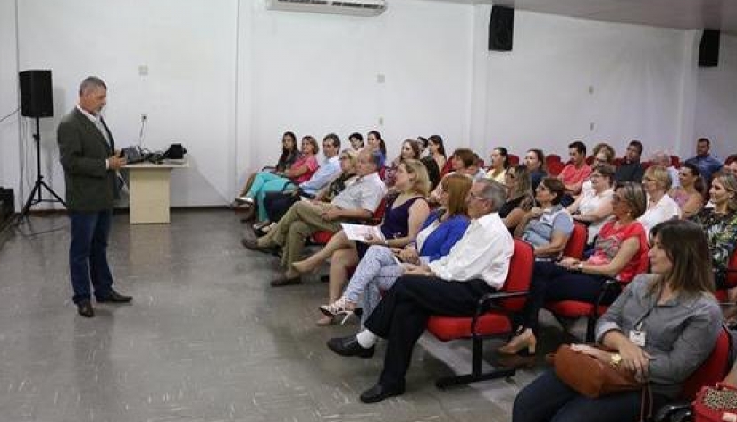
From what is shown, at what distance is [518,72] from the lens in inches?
424

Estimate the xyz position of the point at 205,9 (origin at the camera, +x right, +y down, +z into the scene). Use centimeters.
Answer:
(-212, -263, 900)

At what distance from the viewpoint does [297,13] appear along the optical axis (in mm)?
9385

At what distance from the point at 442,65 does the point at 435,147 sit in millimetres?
2536

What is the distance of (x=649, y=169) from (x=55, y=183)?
708 cm

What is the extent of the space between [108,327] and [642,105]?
1011 centimetres

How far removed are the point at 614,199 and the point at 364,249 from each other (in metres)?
1.60

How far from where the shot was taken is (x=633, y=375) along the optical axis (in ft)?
7.56

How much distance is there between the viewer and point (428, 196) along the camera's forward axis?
488cm

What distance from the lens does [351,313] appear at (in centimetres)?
445

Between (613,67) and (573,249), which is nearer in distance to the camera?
(573,249)

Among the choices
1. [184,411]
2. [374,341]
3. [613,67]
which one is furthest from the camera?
[613,67]

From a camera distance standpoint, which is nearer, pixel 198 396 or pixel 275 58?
pixel 198 396

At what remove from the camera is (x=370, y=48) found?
9.86m

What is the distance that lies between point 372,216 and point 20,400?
281cm

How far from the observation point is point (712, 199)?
14.2 ft

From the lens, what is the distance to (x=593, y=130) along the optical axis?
1149 cm

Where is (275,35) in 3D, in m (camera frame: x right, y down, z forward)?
(-1.26, -2.38, 9.33)

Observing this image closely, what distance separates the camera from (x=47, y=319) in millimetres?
4492

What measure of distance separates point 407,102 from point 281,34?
83.2 inches

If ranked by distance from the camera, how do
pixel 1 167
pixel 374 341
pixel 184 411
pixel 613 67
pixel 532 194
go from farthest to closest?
pixel 613 67, pixel 1 167, pixel 532 194, pixel 374 341, pixel 184 411

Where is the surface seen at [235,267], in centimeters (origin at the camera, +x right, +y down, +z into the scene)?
(-117, 50, 605)
